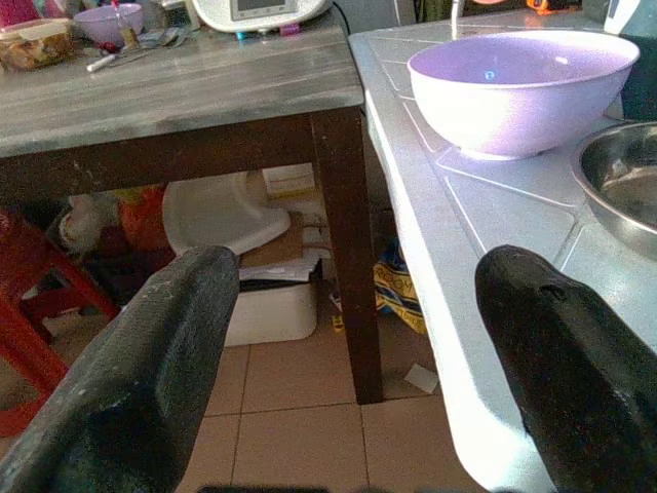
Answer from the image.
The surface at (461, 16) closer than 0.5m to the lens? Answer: No.
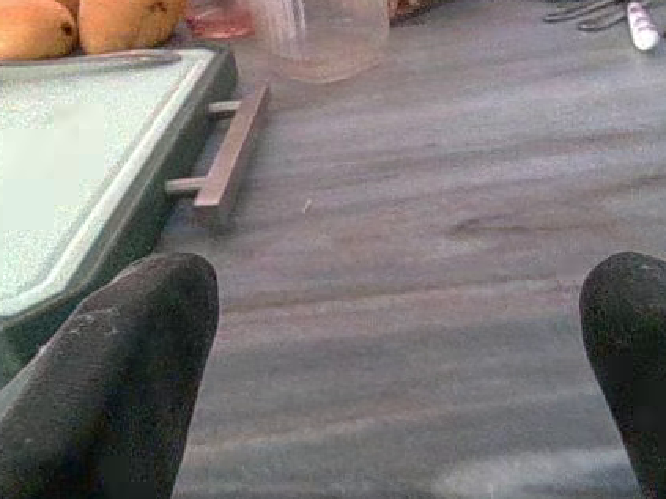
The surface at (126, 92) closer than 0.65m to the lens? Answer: Yes.
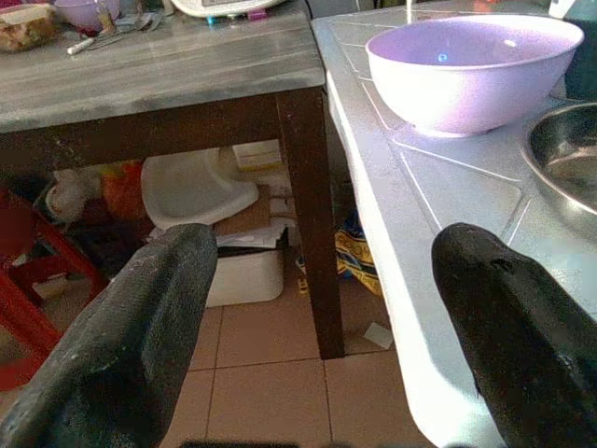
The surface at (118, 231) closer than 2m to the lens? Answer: Yes.
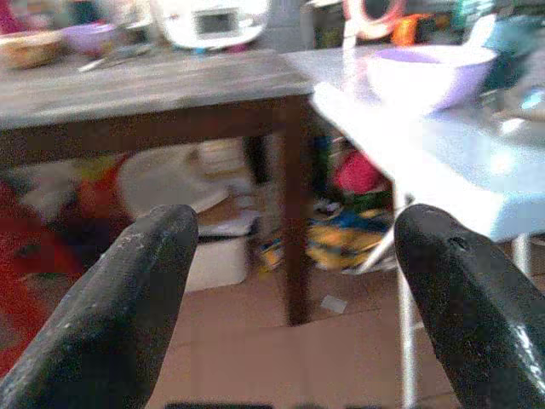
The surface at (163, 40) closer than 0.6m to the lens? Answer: No.
